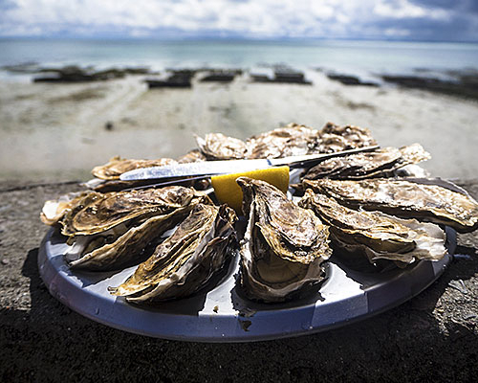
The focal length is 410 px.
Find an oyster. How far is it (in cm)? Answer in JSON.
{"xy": [123, 223], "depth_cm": 29.7}
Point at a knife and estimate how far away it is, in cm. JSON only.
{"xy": [228, 167], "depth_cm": 33.8}
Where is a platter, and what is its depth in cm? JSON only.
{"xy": [230, 302], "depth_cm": 25.4}
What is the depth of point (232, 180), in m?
0.32
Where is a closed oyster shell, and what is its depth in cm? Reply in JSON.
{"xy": [377, 231], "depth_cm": 26.9}
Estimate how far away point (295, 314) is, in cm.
24.6
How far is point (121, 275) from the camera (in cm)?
27.7
